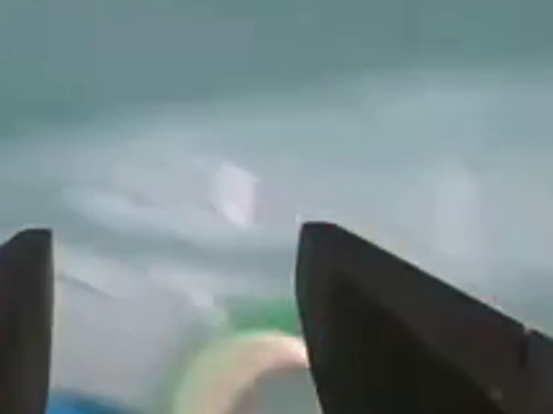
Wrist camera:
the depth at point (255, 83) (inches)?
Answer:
About 9.1 inches
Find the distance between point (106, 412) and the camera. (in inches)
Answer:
About 8.8 inches
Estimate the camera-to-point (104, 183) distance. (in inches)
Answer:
About 9.6 inches
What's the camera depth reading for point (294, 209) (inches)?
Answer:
About 9.2 inches
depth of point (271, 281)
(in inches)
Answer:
About 9.2 inches
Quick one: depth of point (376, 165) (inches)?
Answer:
About 9.3 inches
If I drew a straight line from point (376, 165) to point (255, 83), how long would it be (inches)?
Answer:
About 1.5 inches
